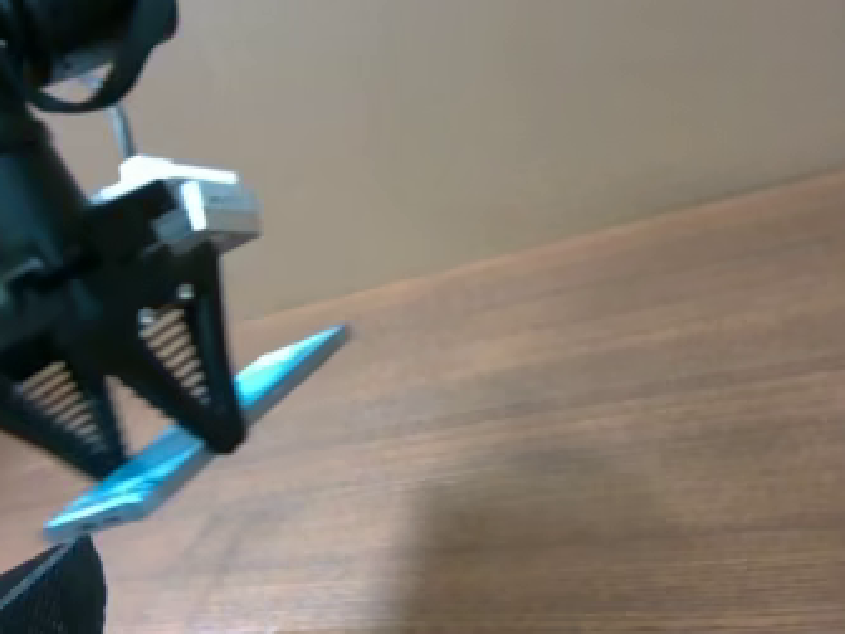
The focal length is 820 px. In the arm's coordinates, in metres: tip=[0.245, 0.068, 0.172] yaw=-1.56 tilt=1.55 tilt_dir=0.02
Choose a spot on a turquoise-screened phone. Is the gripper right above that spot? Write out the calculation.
Turquoise-screened phone: at (292, 371)
Spot straight below the gripper: below the picture
Error right in the picture ≈ -0.134 m
Error up in the picture ≈ 0.247 m
Picture right, in the arm's axes = (cos(yaw), sin(yaw)) = (cos(-1.56), sin(-1.56)) = (0.011, -1.000)
Picture up, in the arm's axes = (-sin(yaw), cos(yaw)) = (1.000, 0.011)
Move = error right × picture right + error up × picture up = -0.134 × (0.011, -1.000) + 0.247 × (1.000, 0.011) = (0.246, 0.137) m
Target = tip + move = (0.245, 0.068) + (0.246, 0.137) = (0.491, 0.205) m
Distance to move = √(0.246² + 0.137²) = 0.282 m
Lined up (within 0.02 m)? 0.282 ≥ 0.02, so no
